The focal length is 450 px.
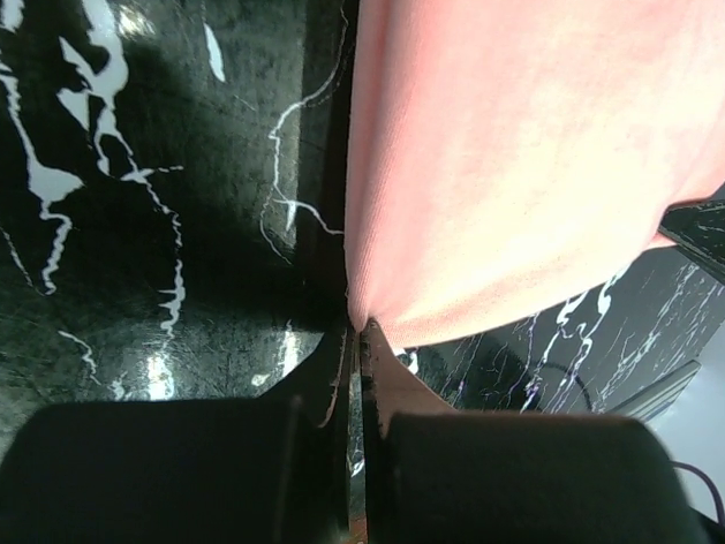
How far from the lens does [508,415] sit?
33 mm

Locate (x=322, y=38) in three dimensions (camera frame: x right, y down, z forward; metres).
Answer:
(-0.009, -0.051, 0.099)

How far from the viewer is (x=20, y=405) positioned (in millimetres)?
104

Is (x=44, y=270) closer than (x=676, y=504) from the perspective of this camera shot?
No

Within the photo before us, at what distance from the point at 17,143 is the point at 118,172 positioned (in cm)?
1.6

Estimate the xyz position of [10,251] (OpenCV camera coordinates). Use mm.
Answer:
(-68, -4, 87)

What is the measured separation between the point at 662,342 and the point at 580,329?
0.217 meters

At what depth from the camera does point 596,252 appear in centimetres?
19.8

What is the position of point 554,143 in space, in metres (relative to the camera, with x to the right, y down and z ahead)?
(0.061, -0.041, 0.142)

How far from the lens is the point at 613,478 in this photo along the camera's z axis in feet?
0.098

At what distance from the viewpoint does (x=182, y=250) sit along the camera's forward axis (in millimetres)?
107

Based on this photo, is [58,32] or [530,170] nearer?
[58,32]

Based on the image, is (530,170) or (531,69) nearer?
(531,69)

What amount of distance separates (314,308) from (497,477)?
0.114m

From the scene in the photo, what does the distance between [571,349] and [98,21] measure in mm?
302

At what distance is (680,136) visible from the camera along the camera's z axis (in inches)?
7.28

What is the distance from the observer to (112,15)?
0.077 m

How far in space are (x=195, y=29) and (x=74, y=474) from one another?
82 mm

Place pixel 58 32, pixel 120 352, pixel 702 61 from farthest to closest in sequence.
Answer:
pixel 702 61
pixel 120 352
pixel 58 32

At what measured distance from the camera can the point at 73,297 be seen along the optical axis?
9.8cm

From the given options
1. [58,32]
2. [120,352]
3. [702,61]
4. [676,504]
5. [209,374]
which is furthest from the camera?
[702,61]

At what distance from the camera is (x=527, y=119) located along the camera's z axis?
13.0 centimetres

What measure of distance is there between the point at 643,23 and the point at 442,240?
91mm
